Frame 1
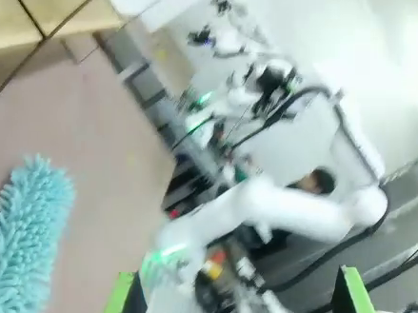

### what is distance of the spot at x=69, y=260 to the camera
The spot at x=69, y=260 sits about 0.51 m away.

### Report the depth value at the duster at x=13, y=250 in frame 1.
Roughly 0.40 m from the viewpoint.

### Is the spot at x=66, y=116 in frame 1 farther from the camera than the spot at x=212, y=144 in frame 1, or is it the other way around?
Farther: the spot at x=212, y=144 in frame 1

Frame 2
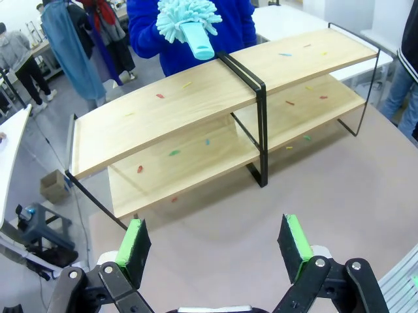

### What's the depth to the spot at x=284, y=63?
I'd say 0.50 m.

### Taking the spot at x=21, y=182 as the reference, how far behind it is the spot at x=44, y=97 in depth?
About 1.16 m further away.

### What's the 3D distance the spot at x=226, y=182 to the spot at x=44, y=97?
Close to 4.14 m.

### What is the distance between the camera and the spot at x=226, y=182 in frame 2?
It's about 0.74 m away.

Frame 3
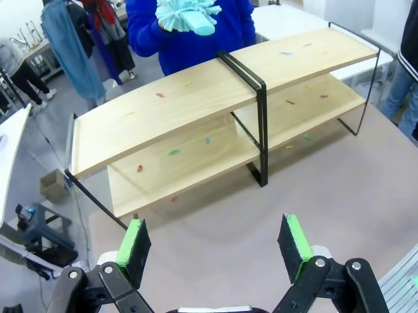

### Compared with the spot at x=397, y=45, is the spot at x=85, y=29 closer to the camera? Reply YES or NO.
NO.

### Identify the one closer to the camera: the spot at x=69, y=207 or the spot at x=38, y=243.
The spot at x=38, y=243 is nearer the lens.

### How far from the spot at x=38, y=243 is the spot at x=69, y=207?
About 0.48 m apart.

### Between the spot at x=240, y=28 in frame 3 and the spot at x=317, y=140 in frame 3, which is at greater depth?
I'd go with the spot at x=240, y=28 in frame 3.

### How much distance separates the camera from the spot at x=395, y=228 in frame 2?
About 0.52 m.

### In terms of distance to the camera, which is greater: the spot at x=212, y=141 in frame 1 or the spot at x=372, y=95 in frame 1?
The spot at x=372, y=95 in frame 1 lies farther out.

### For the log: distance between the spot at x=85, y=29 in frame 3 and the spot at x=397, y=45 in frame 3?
That's roughly 3.05 m.

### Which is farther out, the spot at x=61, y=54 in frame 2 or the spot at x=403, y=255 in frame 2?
It would be the spot at x=61, y=54 in frame 2.

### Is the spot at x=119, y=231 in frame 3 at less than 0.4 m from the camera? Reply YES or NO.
NO.

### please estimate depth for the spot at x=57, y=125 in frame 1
The depth is 0.67 m.

